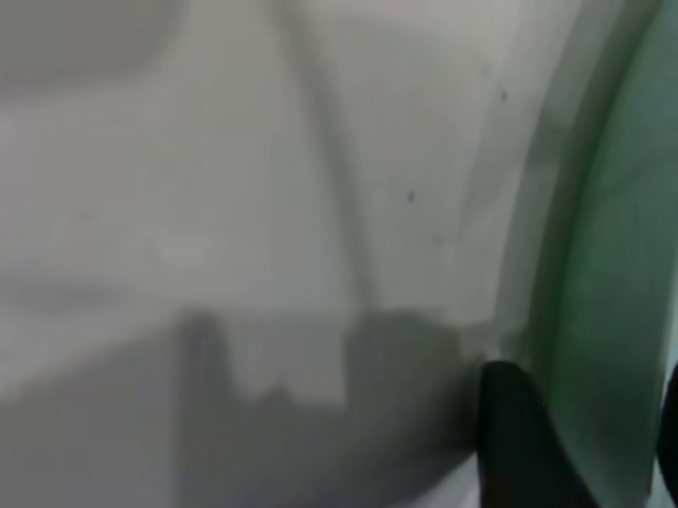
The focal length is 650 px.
### When you look at this picture and think about how far things are from the camera, which would you say is nearer, the spot at 146,175 or the spot at 548,420? Answer in a sentence.
That would be the spot at 146,175.

### How far is the spot at 146,175 from the spot at 103,481? Tell me briefly.
Around 3.3 cm.

### what's the gap in depth from the spot at 203,438 to the spot at 468,431
Tell me briefly.
4.2 cm behind.

### In three-dimensional space, how far apart are the spot at 203,438 and the spot at 468,431? Tell me briefly.
Best guess: 5.9 cm.

### What is the distance between the camera and the spot at 230,446? Tell me briefly.
Approximately 8.0 cm.

